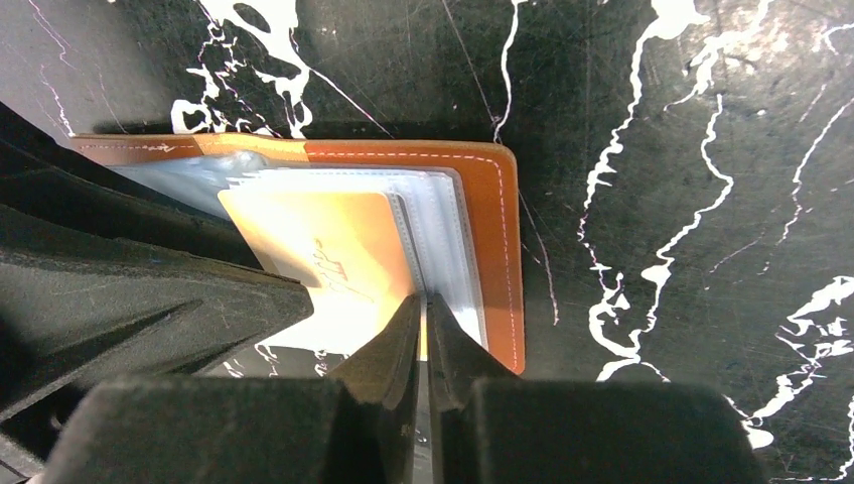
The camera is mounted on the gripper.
How far across, left or right, is the tan credit card at (x=321, y=237) from the jaws?
Left 0.031 metres.
how far is the tan credit card at (x=321, y=237) in front of gripper along the direction its pointing
Approximately 0.008 metres.
